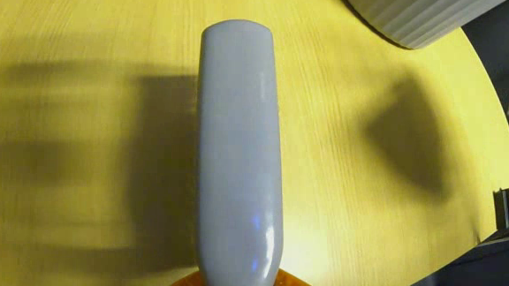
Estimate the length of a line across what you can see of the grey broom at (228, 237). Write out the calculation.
True size ≈ 3.4 cm
Edges: (197, 237), (282, 237)
Apparent size = 282 - 197 = 85 px
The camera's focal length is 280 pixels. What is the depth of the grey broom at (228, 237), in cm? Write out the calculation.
Distance from the camera = focal length * true size / apparent size = 280 * 3.4 / 85 = 11.2 cm
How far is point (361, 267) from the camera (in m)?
0.20
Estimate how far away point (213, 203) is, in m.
0.11
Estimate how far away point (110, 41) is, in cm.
19.9
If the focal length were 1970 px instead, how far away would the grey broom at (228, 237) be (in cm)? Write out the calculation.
Distance from the camera = focal length * true size / apparent size = 1970 * 3.4 / 85 = 78.8 cm
